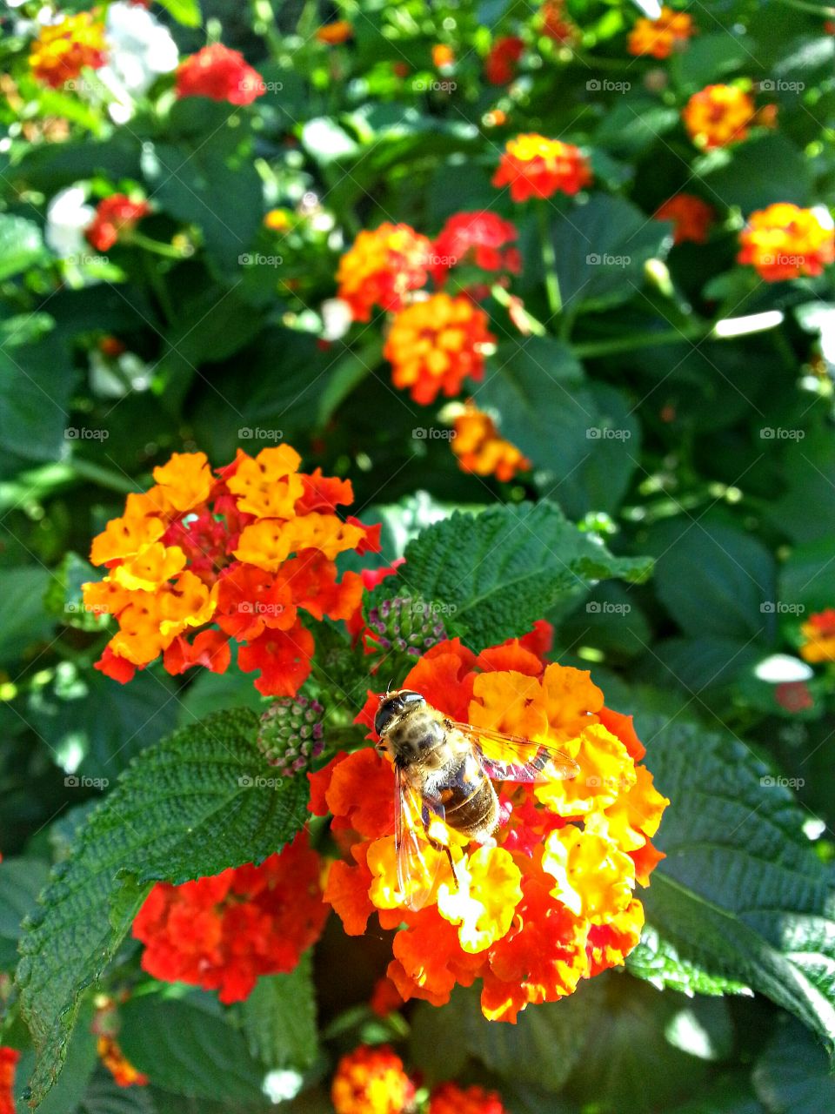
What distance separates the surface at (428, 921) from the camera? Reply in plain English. Along the camera's viewing axis, the surface at (428, 921) is 10.2 cm out.
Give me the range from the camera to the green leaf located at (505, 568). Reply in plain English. The camera depth at the green leaf located at (505, 568) is 12.5 cm.
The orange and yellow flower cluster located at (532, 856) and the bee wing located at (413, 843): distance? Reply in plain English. Between the orange and yellow flower cluster located at (532, 856) and the bee wing located at (413, 843), the distance is 1.1 cm.
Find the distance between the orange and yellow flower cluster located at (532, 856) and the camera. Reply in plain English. Measured from the camera, the orange and yellow flower cluster located at (532, 856) is 10.6 cm away.
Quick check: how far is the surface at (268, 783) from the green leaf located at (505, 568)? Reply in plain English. Measured point to point, the surface at (268, 783) and the green leaf located at (505, 568) are 3.2 cm apart.
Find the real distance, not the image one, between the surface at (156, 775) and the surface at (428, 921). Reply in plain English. The surface at (156, 775) and the surface at (428, 921) are 3.0 cm apart.
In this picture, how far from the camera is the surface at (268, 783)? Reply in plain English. The camera depth at the surface at (268, 783) is 11.7 cm.
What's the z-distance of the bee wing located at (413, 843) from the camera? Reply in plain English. Looking through the camera, the bee wing located at (413, 843) is about 10.3 cm away.
